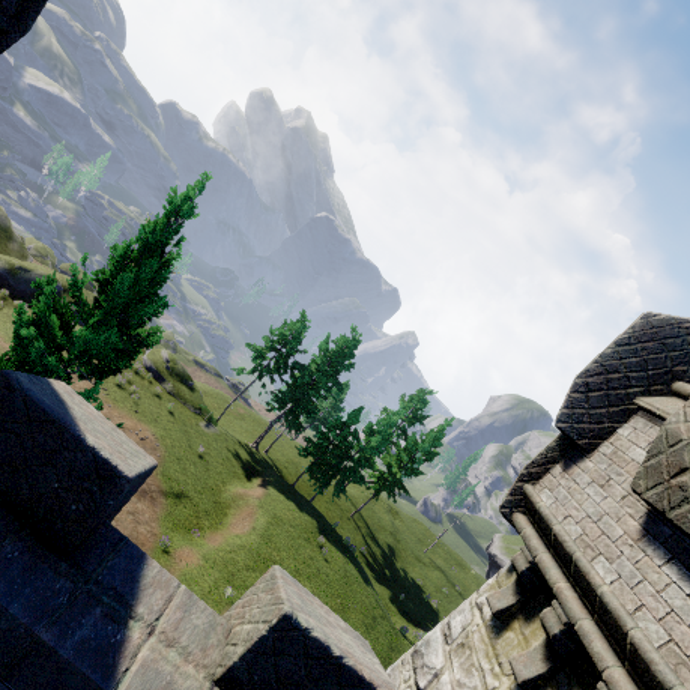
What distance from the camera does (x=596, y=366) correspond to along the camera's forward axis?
6.38 meters

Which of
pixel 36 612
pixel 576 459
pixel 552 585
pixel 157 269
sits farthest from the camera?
pixel 157 269

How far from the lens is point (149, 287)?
399 inches

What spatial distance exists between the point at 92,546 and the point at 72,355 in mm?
6911

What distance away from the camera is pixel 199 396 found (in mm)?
40329

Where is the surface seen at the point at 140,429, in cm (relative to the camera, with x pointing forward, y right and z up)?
(3121, -1379, -569)

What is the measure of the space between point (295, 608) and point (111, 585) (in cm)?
160

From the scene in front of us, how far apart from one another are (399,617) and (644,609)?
126ft

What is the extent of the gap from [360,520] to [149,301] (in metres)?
40.7

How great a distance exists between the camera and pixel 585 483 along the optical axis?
570 centimetres

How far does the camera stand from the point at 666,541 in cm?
432

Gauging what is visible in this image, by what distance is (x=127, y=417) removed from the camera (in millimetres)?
31661

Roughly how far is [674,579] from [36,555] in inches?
203

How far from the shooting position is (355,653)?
13.9ft

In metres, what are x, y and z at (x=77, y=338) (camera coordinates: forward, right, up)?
(9.45, -5.47, 0.11)

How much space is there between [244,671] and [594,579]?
3.25 m

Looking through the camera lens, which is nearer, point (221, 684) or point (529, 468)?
point (221, 684)

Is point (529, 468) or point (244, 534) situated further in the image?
point (244, 534)

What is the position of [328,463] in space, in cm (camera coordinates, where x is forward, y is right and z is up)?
(3706, -141, -930)

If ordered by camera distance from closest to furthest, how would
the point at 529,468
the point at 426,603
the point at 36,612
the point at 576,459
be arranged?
the point at 36,612 < the point at 576,459 < the point at 529,468 < the point at 426,603

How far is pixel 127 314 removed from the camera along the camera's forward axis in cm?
1011

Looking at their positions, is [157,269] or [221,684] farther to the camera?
[157,269]

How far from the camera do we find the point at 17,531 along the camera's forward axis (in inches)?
147
